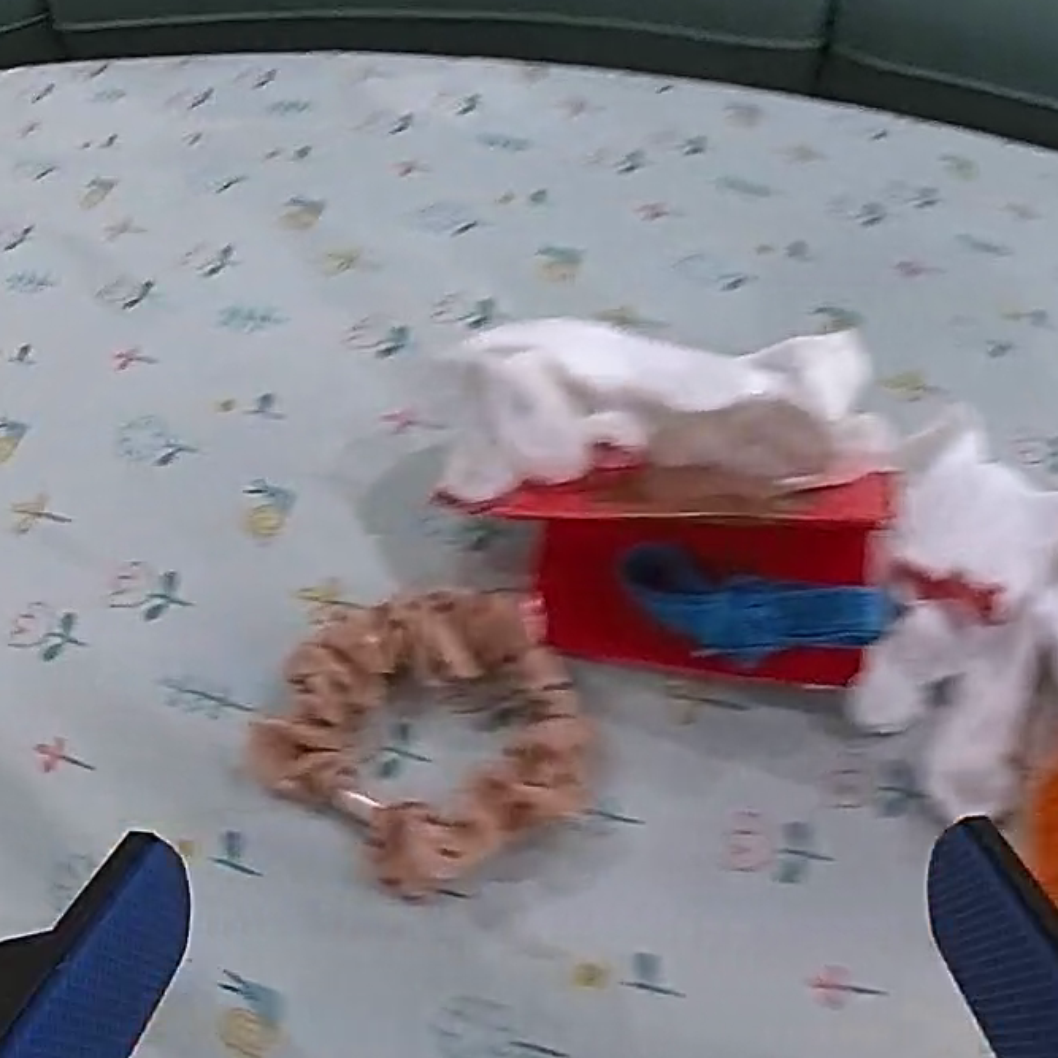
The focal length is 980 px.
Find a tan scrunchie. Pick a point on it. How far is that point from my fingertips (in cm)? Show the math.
Where the fingertips would meet: pixel (549, 809), depth ≈ 13.1 cm
Tan scrunchie: pixel (446, 635), depth ≈ 22.8 cm
Forward = object depth − fingertip depth = 22.8 − 13.1 = 9.7 cm
Right of the fingertips ≈ -2.4 cm
Down from the fingertips ≈ -1.6 cm
Distance = √(forward² + right² + down²) = √(9.7² + (-2.4)² + (-1.6)²) = 10.1 cm
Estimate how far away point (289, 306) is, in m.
0.310
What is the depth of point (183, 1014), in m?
0.187
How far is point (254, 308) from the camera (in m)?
0.309
